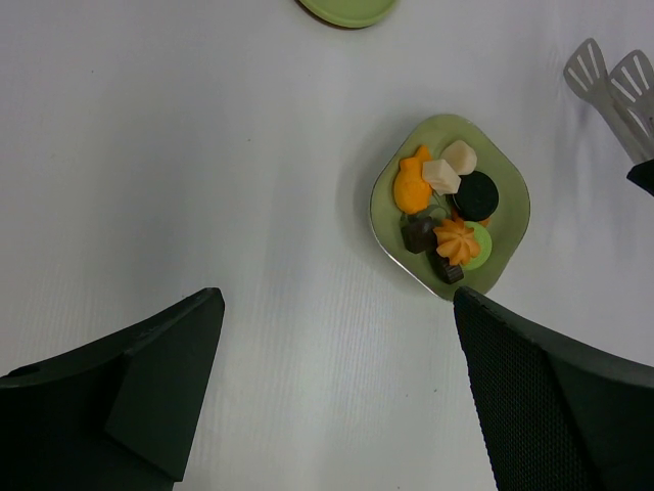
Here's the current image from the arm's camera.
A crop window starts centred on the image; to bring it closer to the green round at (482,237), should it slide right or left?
right
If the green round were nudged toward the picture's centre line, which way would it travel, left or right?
left
